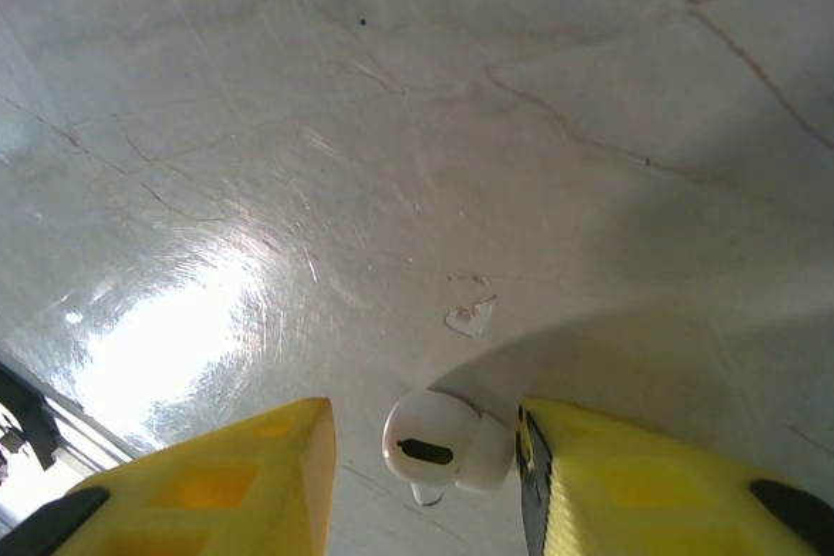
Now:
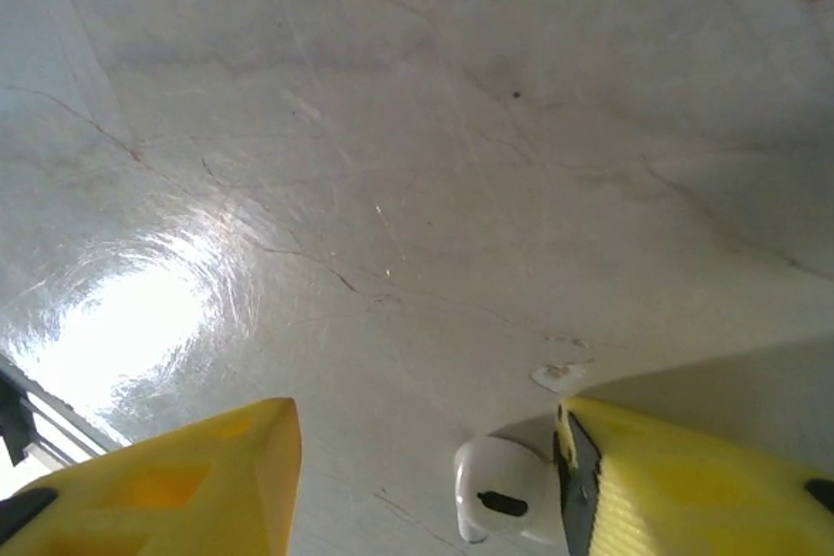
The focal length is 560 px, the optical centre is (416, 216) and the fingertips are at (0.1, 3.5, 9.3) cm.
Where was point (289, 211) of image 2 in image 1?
[206, 177]
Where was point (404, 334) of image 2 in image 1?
[328, 292]
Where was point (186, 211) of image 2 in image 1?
[125, 190]
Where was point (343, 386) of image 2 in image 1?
[291, 355]
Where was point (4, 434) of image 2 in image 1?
[30, 439]
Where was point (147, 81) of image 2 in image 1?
[65, 64]
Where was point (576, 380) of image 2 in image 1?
[485, 320]
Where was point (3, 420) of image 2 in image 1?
[27, 425]
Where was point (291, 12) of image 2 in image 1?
out of view
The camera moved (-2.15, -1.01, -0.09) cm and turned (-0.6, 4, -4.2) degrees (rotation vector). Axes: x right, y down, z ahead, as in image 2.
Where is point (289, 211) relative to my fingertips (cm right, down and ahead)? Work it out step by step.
Same point in image 1: (206, 177)
Lens distortion: small
Without the rotation = (206, 177) rotated by (0.6, -4, 4.2) degrees = (164, 153)
Parallax in x = 164 - 289 = -125 px
Pixels from centre = 164 - 416 = -252 px
Depth = (focal length * move right - pixels from centre * move ahead) / parallax = (560 * (-2.15) - (-252) * (-0.09)) / (-125) = (-1204 - 22.68) / (-125) = -1226.68 / (-125) = 9.8 cm
Right of the camera = (x - centre x) * depth / focal length = (289 - 416) * 9.8 / 560 = -2.2 cm
Down from the camera = (y - centre y) * depth / focal length = (211 - 216) * 9.8 / 560 = -0.1 cm
From the fingertips = (right, down, depth) - fingertips = (-2.2, -0.1, 9.8) - (0.1, 3.5, 9.3) = (-2.3, -3.6, 0.5) cm
Is that point where the fingertips would close? no
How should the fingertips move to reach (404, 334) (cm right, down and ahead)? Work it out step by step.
Same point in image 1: (328, 292)
Lens distortion: small
Without the rotation = (328, 292) rotated by (0.6, -4, 4.2) degrees = (282, 279)
Parallax in x = 282 - 404 = -122 px
Pixels from centre = 282 - 416 = -134 px
Depth = (focal length * move right - pixels from centre * move ahead) / parallax = (560 * (-2.15) - (-134) * (-0.09)) / (-122) = (-1204 - 12.06) / (-122) = -1216.06 / (-122) = 10.0 cm
Right of the camera = (x - centre x) * depth / focal length = (404 - 416) * 10.0 / 560 = -0.2 cm
Down from the camera = (y - centre y) * depth / focal length = (334 - 216) * 10.0 / 560 = 2.1 cm
From the fingertips = (right, down, depth) - fingertips = (-0.2, 2.1, 10.0) - (0.1, 3.5, 9.3) = (-0.3, -1.4, 0.7) cm
Is that point where the fingertips would close? maybe
